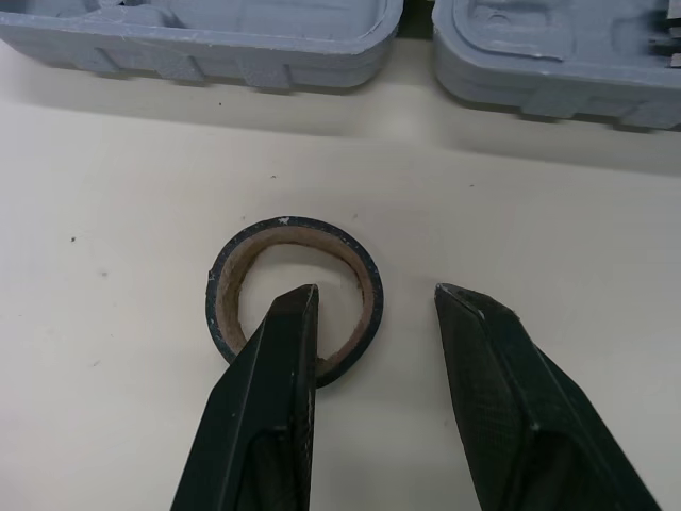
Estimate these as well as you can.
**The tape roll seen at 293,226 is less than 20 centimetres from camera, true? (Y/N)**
Y.

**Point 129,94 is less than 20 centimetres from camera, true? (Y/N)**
Y.

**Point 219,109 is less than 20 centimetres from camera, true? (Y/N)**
Y.

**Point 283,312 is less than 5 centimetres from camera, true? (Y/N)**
N.

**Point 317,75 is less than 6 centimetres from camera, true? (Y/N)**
N.

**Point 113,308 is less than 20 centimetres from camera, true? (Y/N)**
Y.

